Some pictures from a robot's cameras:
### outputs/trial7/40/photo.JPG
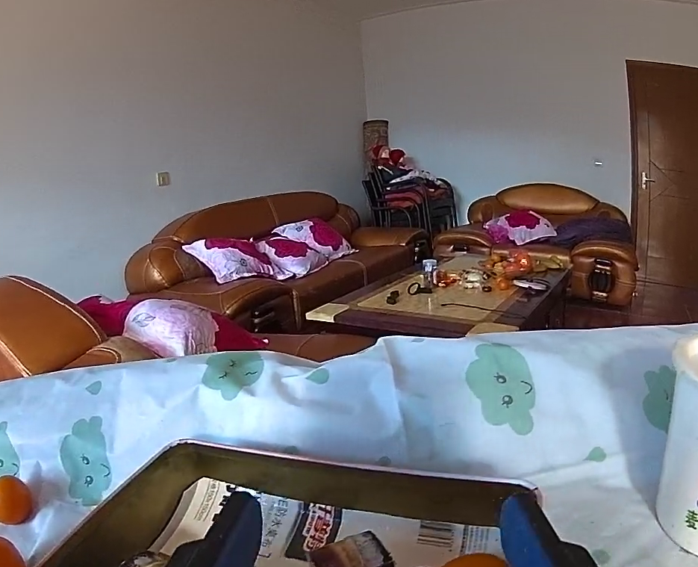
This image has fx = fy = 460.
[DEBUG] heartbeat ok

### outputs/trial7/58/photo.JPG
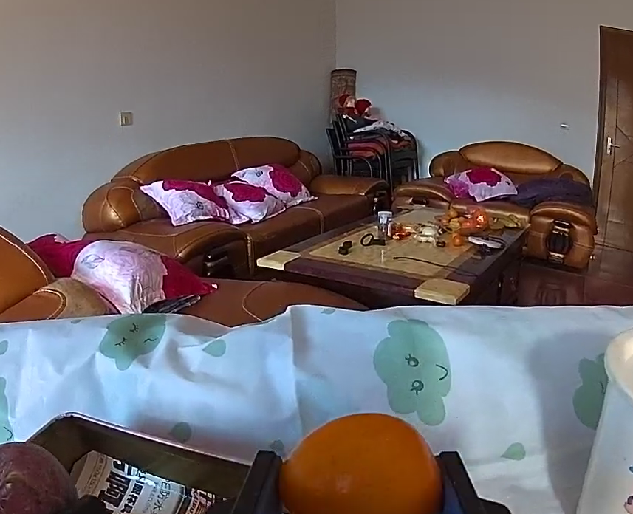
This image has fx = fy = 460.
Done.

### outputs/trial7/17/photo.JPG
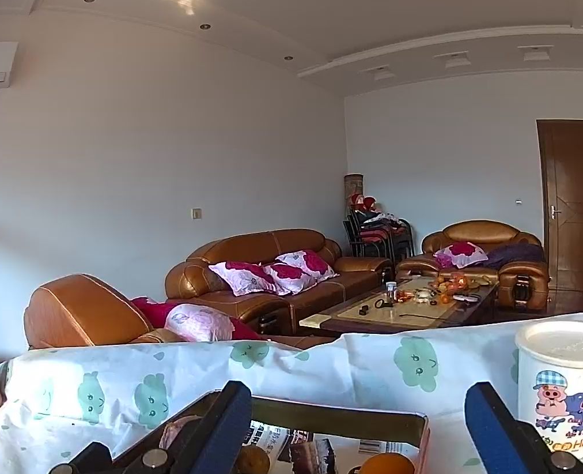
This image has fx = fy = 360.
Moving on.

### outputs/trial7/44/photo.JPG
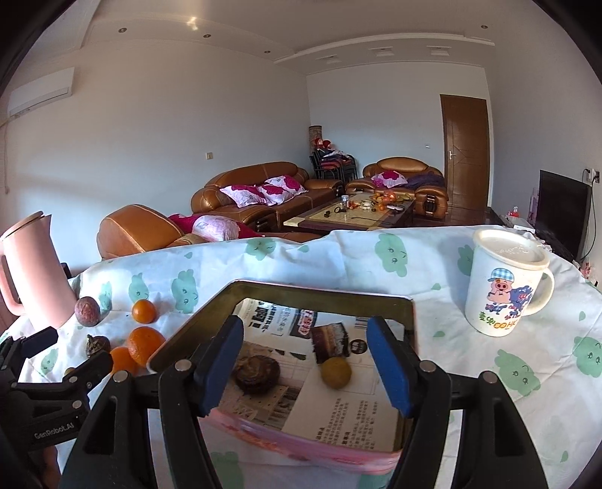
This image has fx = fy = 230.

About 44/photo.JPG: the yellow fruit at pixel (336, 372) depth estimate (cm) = 16
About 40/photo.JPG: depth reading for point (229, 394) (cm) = 27
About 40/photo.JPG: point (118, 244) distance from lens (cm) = 251
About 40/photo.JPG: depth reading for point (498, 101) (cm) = 399
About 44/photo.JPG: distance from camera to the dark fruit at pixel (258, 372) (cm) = 17
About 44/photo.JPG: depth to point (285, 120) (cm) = 357
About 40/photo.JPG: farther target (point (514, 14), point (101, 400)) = point (514, 14)
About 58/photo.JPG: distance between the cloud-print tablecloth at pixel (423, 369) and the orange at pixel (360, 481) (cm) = 16
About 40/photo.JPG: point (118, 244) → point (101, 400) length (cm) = 255
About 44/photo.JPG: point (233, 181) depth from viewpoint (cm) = 262
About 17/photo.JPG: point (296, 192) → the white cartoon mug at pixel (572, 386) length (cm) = 396
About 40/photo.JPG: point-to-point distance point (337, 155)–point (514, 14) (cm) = 227
